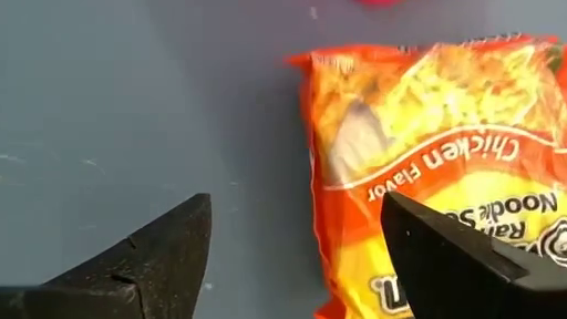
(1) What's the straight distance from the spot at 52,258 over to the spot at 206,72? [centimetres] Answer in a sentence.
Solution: The vector from the spot at 52,258 to the spot at 206,72 has a length of 9.9 cm.
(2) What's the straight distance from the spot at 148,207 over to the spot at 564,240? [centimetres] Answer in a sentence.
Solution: The vector from the spot at 148,207 to the spot at 564,240 has a length of 17.1 cm.
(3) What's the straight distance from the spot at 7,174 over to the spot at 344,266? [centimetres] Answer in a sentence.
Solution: The vector from the spot at 7,174 to the spot at 344,266 has a length of 13.7 cm.
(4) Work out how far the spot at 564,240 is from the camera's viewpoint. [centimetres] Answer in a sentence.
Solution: The camera sees the spot at 564,240 at a depth of 15.0 cm.
